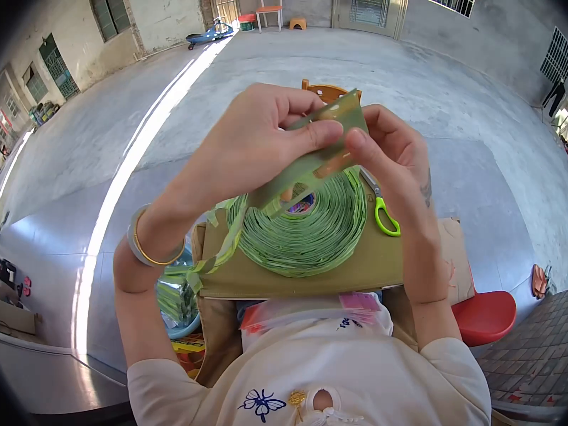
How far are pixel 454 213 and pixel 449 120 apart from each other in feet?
3.57

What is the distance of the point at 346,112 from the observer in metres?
0.14

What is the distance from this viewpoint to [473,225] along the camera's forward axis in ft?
2.93

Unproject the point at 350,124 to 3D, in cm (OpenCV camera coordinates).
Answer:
(4.8, -6.5, 14.5)

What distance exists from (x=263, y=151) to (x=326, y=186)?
357mm

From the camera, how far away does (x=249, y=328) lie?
0.38 metres

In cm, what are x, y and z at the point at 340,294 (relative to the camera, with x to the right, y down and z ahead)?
(11.4, 16.6, 41.4)

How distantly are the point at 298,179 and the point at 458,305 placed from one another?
696 mm

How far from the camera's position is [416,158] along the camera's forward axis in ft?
0.46

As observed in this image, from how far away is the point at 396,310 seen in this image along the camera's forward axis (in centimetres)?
44.5

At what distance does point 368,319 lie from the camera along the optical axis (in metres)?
0.35

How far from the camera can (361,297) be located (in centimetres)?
40.2

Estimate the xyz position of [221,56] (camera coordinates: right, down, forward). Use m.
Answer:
(-0.809, -1.944, 2.122)

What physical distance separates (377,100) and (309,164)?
1768 millimetres

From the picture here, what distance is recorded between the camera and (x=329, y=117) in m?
0.15

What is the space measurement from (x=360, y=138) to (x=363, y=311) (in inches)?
13.29

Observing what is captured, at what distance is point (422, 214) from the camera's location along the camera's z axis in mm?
152

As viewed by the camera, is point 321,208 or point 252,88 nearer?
point 252,88

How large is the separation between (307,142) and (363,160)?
0.04 meters
